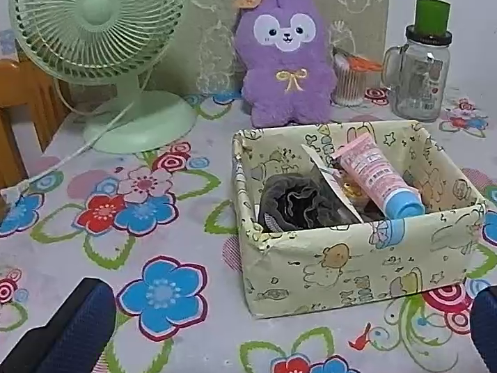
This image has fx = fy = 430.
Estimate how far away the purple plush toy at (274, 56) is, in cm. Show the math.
True size ≈ 13.4 cm
Edges: (241, 61), (330, 49)
Size in the image = √((330 - 241)² + (61 - 49)²) = 90 px
Distance = focal length × true size / size in the image = 430 × 13.4 / 90 = 64.0 cm
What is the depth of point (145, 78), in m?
0.706
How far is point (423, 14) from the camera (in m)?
0.583
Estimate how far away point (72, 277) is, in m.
0.370
